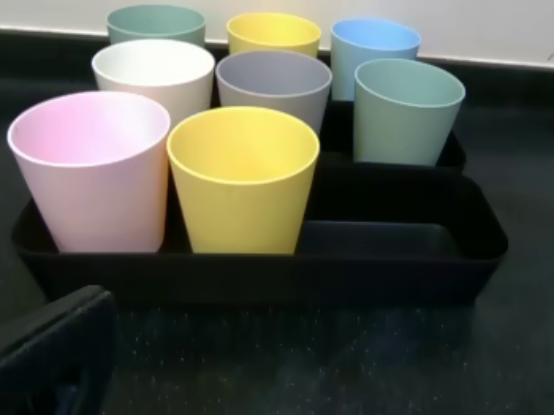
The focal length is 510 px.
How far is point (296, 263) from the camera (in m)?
0.274
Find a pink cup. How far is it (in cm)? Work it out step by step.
Position in the image: (86, 140)
Endpoints: (87, 92), (87, 251)
Size in pixels = 251 - 92 = 159 px
Real size: about 9.2 cm
Depth = focal length * real size / size in pixels = 510 * 9.2 / 159 = 29.5 cm
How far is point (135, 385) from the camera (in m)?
0.245
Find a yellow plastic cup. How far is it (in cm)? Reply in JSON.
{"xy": [244, 148], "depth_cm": 31.4}
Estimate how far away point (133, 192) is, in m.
0.263
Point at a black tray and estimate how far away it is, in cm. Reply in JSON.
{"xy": [402, 239], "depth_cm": 35.1}
